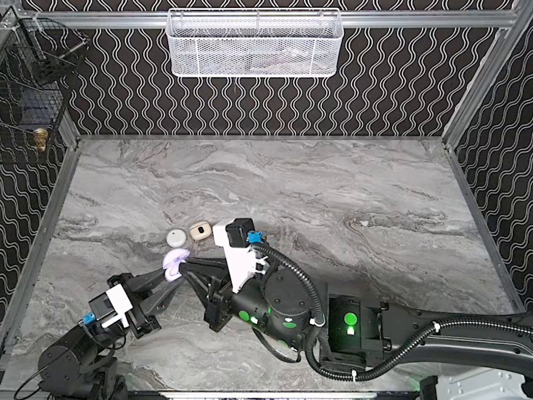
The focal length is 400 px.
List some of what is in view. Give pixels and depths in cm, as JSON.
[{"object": "brass object in basket", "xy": [40, 133], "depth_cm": 83.1}]
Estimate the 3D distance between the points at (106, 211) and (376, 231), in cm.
71.8
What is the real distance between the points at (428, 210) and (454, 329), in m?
0.679
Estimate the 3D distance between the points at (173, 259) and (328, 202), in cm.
60.6
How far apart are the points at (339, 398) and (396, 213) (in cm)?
48.9
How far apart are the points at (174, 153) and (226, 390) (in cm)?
66.7
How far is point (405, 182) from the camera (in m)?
1.130
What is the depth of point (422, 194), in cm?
110.1
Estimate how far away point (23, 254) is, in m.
0.999
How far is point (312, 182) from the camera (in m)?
1.120
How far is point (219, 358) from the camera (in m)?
0.831
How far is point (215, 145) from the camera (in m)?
1.215
